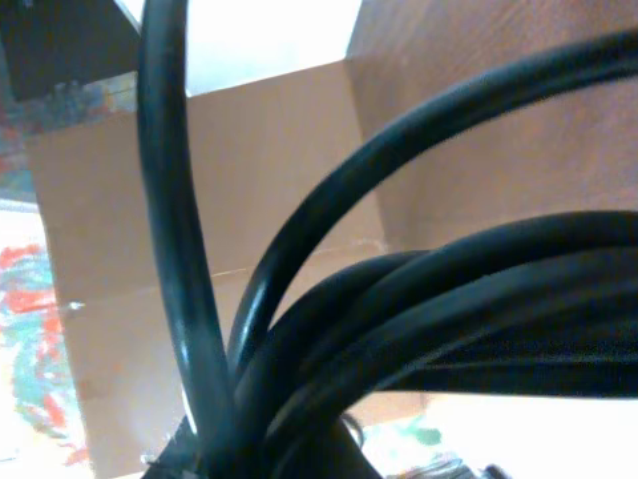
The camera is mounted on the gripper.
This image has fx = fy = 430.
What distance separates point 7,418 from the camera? About 260.9cm
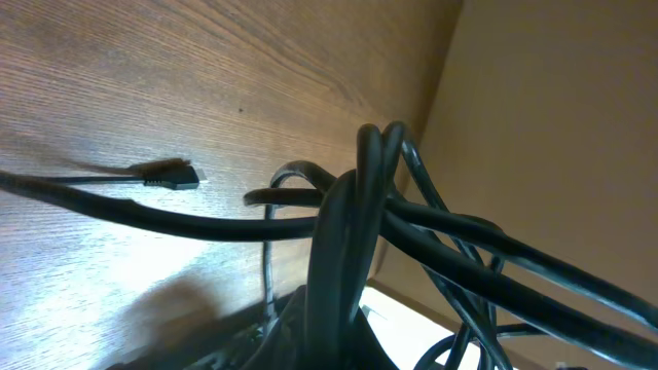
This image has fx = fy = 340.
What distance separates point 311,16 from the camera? About 37.2cm
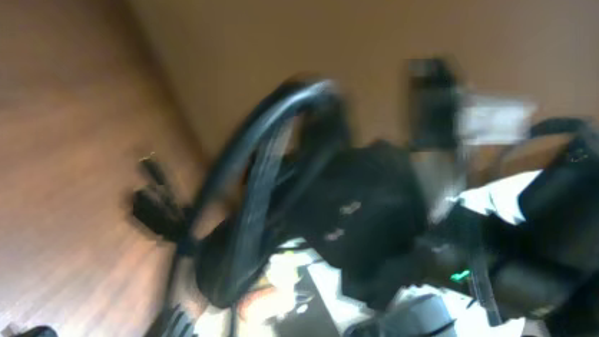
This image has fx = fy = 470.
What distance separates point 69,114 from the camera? About 60.1cm
